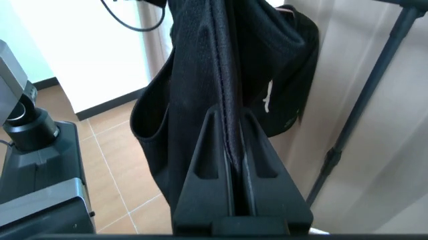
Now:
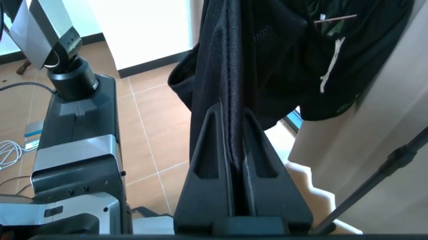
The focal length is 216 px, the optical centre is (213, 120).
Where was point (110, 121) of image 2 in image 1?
[74, 166]
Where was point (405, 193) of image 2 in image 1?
[351, 188]
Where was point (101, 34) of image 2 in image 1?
[55, 78]
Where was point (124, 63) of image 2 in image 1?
[81, 105]
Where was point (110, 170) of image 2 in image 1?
[78, 213]
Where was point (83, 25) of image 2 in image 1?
[34, 71]
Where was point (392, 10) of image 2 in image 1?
[305, 43]
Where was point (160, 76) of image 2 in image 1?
[120, 114]
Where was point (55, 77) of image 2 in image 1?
[13, 129]
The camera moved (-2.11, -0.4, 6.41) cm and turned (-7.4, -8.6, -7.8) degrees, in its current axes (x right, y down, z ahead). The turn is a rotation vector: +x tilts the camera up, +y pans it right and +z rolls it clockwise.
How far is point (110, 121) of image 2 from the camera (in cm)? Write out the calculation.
Same point in image 1: (74, 166)
Lens distortion: small
With the camera's turn undone = (74, 166) rotated by (7.4, 8.6, 7.8) degrees = (115, 120)
Disparity in x = 115 - 110 = 5 px, too small to triangulate
Estimated depth ≈ 46.6 cm
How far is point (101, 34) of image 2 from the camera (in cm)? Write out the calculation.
Same point in image 1: (55, 78)
Lens distortion: small
With the camera's turn undone = (55, 78) rotated by (7.4, 8.6, 7.8) degrees = (104, 35)
Disparity in x = 104 - 101 = 3 px, too small to triangulate
Estimated depth ≈ 222.0 cm
